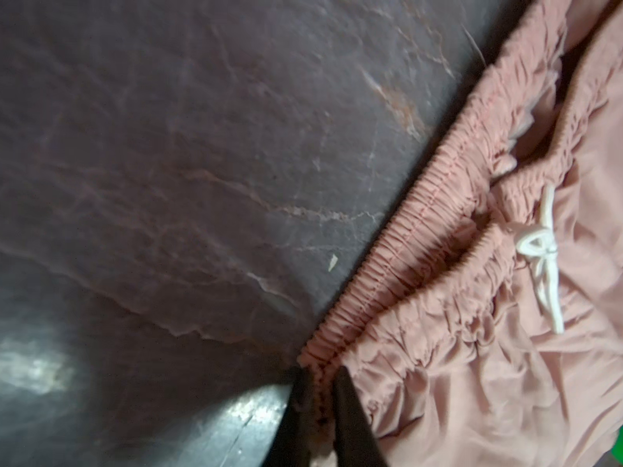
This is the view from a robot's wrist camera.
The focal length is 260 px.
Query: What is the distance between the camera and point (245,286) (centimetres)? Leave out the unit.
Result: 8.7
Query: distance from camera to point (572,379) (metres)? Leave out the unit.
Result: 0.177
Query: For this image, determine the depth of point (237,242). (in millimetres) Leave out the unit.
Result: 84
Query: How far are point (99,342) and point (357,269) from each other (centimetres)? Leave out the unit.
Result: 8.4
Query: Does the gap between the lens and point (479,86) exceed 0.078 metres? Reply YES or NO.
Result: YES
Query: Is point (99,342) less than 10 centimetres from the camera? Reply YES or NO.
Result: YES
